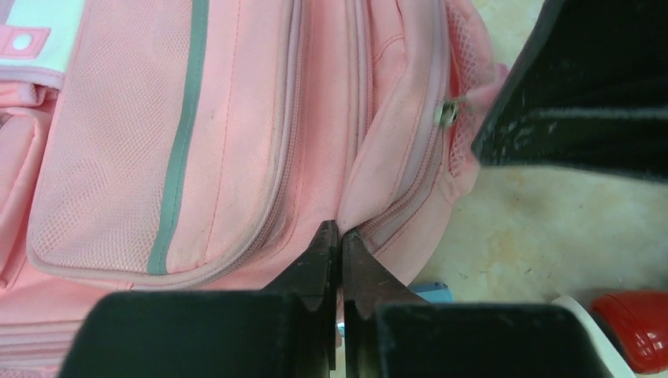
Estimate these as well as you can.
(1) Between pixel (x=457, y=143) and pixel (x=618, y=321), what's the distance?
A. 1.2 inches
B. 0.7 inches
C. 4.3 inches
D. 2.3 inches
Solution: C
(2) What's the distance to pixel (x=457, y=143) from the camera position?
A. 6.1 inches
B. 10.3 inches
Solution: A
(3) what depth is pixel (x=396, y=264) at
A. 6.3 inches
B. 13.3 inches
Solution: A
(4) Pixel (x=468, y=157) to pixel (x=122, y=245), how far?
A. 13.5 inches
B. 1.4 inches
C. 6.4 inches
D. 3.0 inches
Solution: C
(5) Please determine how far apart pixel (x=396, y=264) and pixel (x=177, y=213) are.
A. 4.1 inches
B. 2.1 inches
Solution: A
